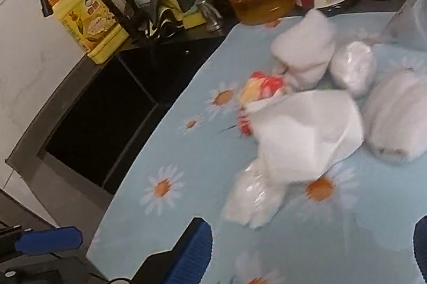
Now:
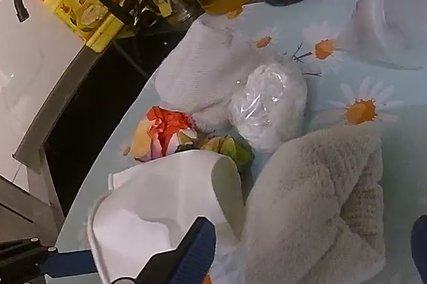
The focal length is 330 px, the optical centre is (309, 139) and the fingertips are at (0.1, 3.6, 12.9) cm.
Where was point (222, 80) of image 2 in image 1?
[327, 49]
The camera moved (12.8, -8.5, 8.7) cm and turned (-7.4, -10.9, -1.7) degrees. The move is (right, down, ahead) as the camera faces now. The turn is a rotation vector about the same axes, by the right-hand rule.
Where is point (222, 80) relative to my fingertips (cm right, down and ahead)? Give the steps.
In image 1: (327, 49)
Lens distortion: small
With the camera's turn undone = (327, 49) rotated by (7.4, 10.9, 1.7) degrees = (397, -1)
Parallax in x = 397 - 222 = 175 px
Pixels from centre = 397 - 309 = 88 px
Depth = (focal length × move right - pixels from centre × move ahead) / parallax = (330 × 12.8 - 88 × 8.7) / 175 = (4224 - 765.6) / 175 = 3458.4 / 175 = 19.8 cm
Right of the camera ≈ -5.4 cm
Down from the camera ≈ -3.7 cm
Offset = (right, down, depth) - fingertips = (-5.4, -3.7, 19.8) - (0.1, 3.6, 12.9) = (-5.5, -7.3, 6.9) cm
Between the fingers? no
